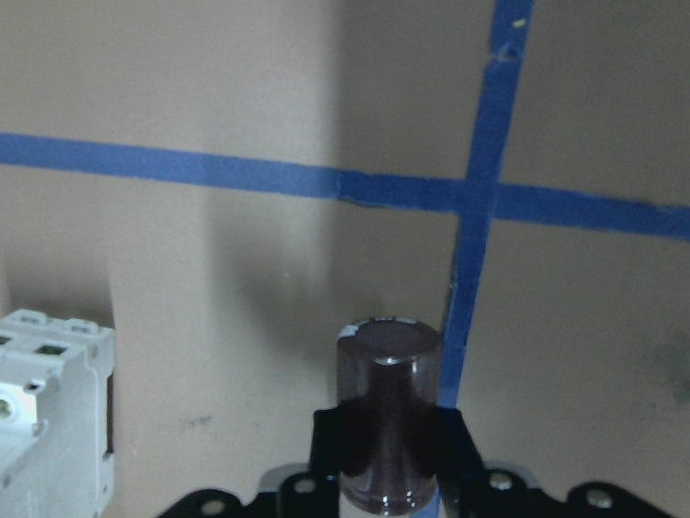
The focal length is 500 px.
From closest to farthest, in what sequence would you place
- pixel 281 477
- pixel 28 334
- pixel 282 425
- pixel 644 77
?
pixel 281 477 → pixel 644 77 → pixel 28 334 → pixel 282 425

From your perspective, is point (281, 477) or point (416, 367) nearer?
point (281, 477)

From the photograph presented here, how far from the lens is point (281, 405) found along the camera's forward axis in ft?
0.59

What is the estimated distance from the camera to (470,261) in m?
0.16

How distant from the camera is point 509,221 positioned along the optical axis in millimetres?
154

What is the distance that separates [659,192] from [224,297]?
0.14 m

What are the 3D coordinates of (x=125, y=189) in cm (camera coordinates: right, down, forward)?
(-7.0, -2.2, 16.0)

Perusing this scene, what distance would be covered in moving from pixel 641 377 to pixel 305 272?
0.382ft

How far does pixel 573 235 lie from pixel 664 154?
0.03 meters

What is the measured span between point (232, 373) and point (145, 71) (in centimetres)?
10.1

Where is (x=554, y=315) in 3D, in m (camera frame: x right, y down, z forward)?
(0.067, 0.018, 0.162)

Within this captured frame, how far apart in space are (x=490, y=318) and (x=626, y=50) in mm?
86

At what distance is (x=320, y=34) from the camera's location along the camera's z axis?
0.14 meters

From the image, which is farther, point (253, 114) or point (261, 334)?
point (261, 334)

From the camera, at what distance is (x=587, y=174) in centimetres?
14.8

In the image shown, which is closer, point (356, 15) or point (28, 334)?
point (356, 15)

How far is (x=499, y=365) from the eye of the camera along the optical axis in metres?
0.17

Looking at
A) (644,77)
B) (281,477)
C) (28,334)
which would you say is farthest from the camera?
(28,334)

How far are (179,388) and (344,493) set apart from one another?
7.1cm

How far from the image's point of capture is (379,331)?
15.2 centimetres

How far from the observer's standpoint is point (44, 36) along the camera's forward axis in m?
0.15

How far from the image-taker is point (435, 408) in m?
0.15

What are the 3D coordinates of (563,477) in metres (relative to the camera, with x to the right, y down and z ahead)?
(0.078, 0.078, 0.180)
